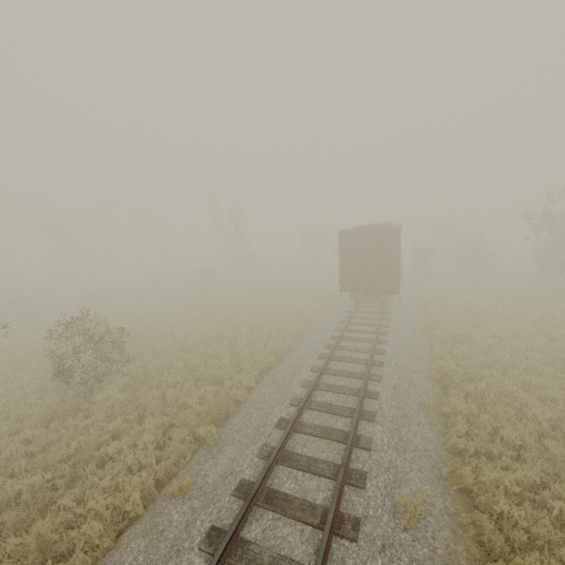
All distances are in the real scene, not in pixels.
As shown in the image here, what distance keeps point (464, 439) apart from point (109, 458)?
31.4 ft

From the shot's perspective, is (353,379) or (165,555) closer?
(165,555)

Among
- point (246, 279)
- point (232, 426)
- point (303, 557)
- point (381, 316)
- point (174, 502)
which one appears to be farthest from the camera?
point (246, 279)

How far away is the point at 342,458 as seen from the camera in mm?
6207

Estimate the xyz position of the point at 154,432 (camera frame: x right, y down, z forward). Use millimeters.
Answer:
(-3716, 4329, 8172)

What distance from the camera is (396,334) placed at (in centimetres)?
1344

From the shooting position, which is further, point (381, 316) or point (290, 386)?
point (381, 316)

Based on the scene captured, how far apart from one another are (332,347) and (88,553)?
895 cm

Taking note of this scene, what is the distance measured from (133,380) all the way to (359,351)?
9023mm

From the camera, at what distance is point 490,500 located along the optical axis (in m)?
5.79

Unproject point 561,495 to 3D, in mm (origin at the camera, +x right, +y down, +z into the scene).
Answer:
(5742, 4395, 5824)

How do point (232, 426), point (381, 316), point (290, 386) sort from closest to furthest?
point (232, 426) < point (290, 386) < point (381, 316)

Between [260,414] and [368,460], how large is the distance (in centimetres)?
331

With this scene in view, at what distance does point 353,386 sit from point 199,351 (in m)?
7.04

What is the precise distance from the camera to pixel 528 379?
944cm

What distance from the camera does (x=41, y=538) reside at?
540 cm

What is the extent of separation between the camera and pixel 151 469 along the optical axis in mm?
7137

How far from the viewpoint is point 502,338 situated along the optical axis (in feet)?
42.5

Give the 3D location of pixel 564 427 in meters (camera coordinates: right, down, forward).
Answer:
(7.55, 3.89, 7.56)

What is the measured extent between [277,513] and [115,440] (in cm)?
593

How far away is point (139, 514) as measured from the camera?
592cm

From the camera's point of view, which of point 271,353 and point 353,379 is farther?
point 271,353
